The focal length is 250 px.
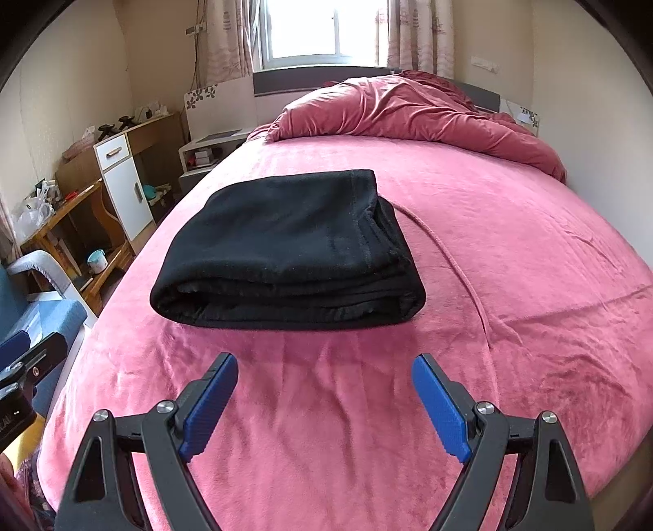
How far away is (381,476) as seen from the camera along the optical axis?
0.155 m

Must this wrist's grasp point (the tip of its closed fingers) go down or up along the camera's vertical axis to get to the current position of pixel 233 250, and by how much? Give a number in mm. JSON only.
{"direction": "up", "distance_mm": 72}

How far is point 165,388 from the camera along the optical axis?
0.213 metres

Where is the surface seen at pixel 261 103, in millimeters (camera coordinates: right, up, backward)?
(-414, 1235, -1369)

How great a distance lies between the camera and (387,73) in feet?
3.978

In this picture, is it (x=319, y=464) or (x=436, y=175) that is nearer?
(x=319, y=464)

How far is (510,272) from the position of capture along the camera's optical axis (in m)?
0.296

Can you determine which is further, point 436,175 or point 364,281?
point 436,175

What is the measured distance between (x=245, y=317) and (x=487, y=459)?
24.5 cm

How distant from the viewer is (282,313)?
0.815ft

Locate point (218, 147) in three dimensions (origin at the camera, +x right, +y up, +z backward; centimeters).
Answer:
(-74.2, 97.8, -150.5)

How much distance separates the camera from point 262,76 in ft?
4.029

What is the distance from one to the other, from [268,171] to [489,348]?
621mm

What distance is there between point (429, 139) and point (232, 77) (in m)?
1.390

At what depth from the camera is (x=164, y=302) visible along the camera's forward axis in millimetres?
235

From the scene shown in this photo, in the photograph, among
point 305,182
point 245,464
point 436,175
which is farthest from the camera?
point 436,175

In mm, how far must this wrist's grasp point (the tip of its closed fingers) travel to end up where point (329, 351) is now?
119

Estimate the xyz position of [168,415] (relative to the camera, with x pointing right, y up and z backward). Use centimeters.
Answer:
(-5.1, -4.3, -6.4)

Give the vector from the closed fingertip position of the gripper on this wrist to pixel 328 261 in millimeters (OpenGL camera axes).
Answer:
(5, 57, -94)

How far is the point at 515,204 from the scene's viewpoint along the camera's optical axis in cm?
47.1

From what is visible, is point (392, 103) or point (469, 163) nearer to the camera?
point (469, 163)

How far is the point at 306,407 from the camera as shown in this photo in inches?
8.13

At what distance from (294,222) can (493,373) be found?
0.278 m

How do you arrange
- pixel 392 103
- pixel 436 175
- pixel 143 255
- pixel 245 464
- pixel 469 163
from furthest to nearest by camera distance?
pixel 392 103, pixel 469 163, pixel 436 175, pixel 143 255, pixel 245 464

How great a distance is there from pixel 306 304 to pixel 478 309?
200mm

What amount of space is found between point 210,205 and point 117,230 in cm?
118.4

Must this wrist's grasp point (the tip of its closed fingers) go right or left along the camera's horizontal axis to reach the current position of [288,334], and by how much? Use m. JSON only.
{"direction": "left", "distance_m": 0.036}
